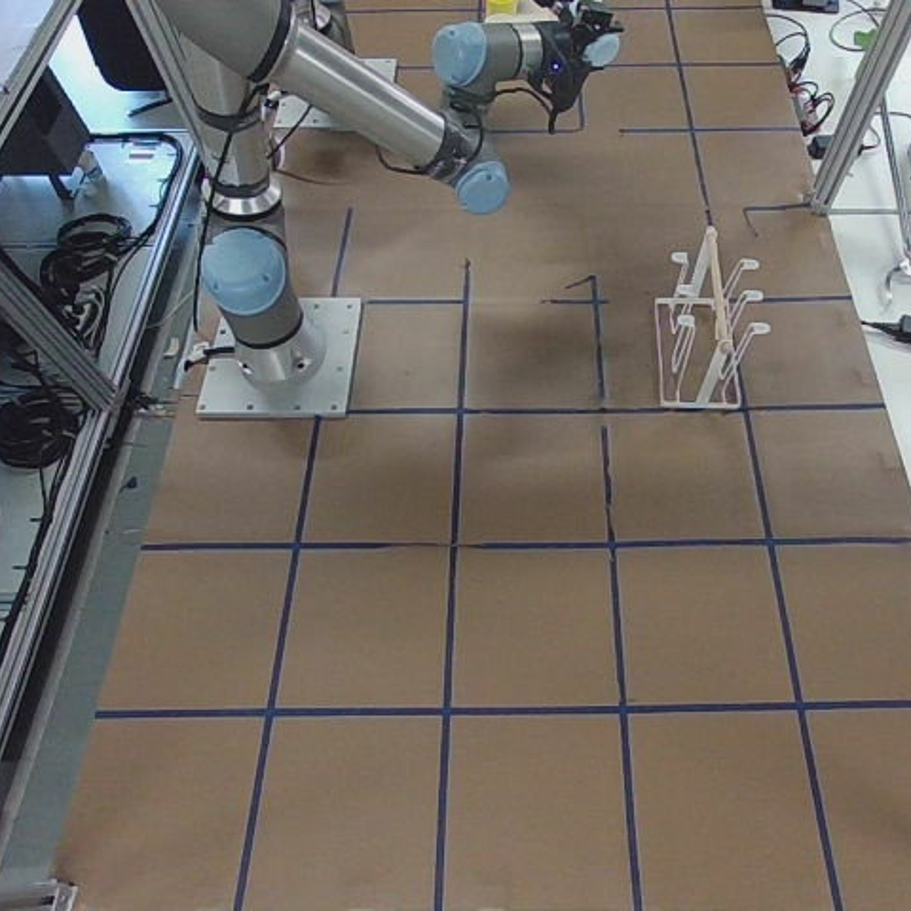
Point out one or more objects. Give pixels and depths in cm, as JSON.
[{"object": "white wire cup rack", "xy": [701, 338], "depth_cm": 124.4}, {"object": "aluminium frame post", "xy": [891, 37], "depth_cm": 110.4}, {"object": "grey claw tool", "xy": [910, 260], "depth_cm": 141.8}]
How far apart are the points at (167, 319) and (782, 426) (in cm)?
202.2
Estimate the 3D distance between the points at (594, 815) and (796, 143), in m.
1.374
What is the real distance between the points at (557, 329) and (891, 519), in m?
0.628
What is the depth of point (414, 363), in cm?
122.8
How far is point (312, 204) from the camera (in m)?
1.432
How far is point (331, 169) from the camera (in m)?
1.470
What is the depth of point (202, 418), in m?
1.179
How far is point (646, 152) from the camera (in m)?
1.502
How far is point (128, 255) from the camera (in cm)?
225.6
